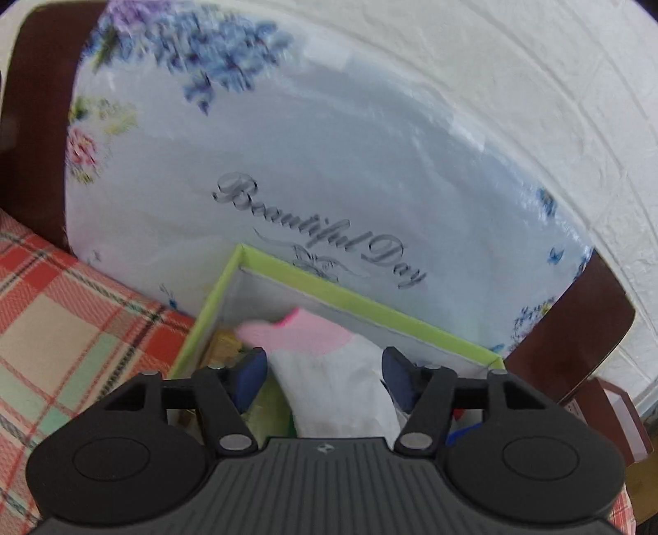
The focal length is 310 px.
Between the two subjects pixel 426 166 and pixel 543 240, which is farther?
pixel 543 240

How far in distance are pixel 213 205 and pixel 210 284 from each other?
76 millimetres

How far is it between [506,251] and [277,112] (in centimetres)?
20.3

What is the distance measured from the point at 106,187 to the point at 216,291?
5.58 inches

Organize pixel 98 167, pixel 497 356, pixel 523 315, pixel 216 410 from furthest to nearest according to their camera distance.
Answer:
pixel 497 356 > pixel 523 315 > pixel 98 167 > pixel 216 410

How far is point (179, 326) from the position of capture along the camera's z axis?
253 millimetres

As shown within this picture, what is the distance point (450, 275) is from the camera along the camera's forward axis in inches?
9.24

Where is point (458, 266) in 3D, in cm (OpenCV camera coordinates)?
(10.8, -0.9, 23.0)

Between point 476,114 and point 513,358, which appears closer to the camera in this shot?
point 476,114

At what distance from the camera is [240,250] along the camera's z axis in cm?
22.2

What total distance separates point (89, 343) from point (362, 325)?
234mm

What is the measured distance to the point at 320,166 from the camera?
192mm

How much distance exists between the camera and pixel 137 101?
0.16 m

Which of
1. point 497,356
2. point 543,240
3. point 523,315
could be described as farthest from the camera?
point 497,356

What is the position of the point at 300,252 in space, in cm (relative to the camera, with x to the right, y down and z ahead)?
(-1.8, -1.9, 23.1)

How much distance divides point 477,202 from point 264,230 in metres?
0.16

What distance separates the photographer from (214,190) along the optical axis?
0.665ft

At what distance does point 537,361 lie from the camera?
0.30 m

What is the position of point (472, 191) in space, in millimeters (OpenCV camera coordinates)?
(106, -62, 195)

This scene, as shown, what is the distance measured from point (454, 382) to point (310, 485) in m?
0.06

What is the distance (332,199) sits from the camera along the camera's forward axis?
0.20 m

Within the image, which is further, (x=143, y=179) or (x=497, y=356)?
(x=497, y=356)

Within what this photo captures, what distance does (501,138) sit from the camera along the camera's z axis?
0.19 meters
